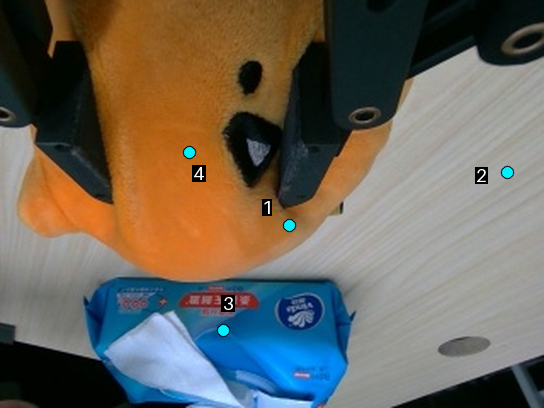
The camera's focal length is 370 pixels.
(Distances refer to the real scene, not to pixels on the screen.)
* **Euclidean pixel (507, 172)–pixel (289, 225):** 182mm
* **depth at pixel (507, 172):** 232mm
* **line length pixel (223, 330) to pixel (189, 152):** 211mm
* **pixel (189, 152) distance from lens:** 83mm
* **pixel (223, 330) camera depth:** 266mm
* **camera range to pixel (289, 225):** 111mm
